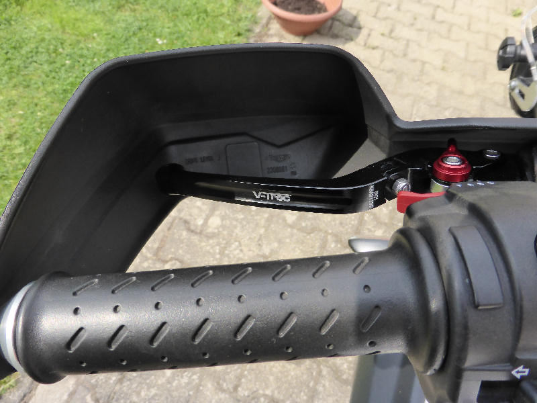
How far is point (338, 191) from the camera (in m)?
0.19
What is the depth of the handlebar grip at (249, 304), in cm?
13.5
